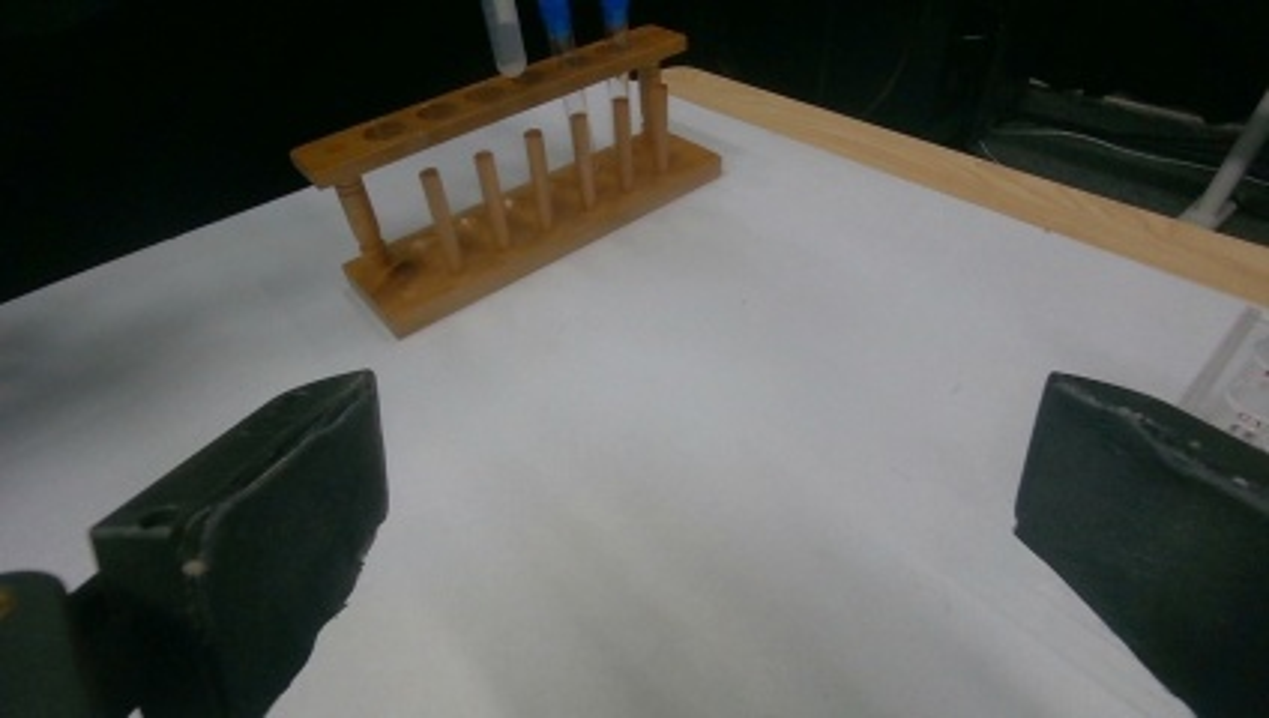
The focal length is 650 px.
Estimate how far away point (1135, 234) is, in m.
0.397
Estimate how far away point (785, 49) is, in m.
1.460
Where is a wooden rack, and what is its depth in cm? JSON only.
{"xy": [420, 276], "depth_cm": 35.6}
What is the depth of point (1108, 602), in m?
0.076
